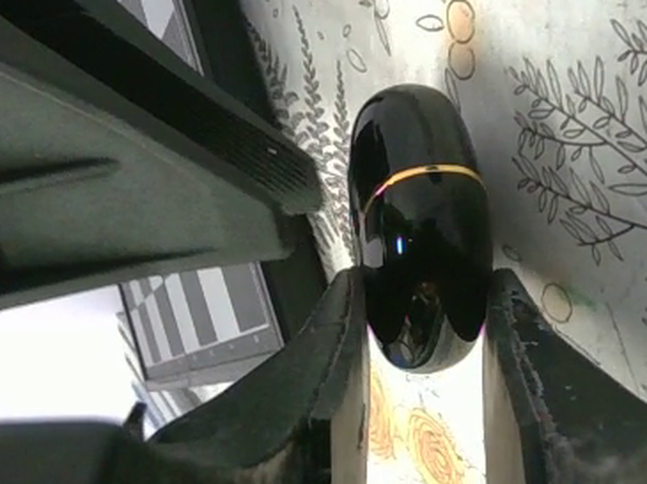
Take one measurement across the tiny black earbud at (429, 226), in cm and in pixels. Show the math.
Real size ~ 2.3 cm
Edge pixels: (356, 234), (488, 220)
Size in the image = sqrt((488 - 356)**2 + (234 - 220)**2) = 133 px
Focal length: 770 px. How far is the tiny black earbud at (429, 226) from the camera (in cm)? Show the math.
Depth = focal length * real size / size in the image = 770 * 2.3 / 133 = 13.3 cm
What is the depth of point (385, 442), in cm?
23.3
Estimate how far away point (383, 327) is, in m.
0.13
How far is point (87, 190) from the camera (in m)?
0.15
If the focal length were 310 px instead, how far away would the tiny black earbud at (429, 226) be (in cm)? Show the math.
Depth = focal length * real size / size in the image = 310 * 2.3 / 133 = 5.4 cm
